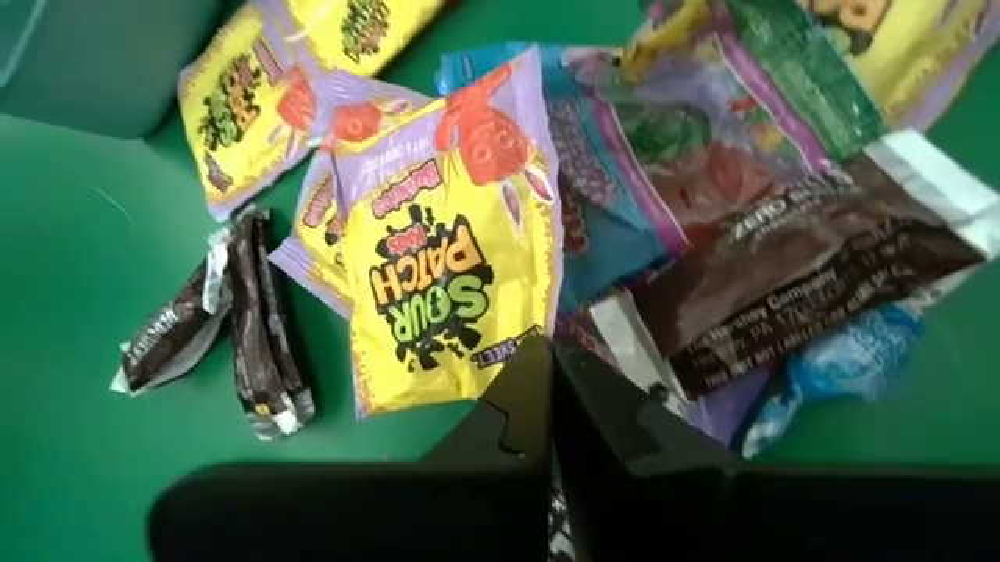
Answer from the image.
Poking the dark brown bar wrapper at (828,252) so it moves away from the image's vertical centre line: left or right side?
left
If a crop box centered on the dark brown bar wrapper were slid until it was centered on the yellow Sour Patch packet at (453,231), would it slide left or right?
left
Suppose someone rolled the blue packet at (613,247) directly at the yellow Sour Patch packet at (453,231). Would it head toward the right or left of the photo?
left
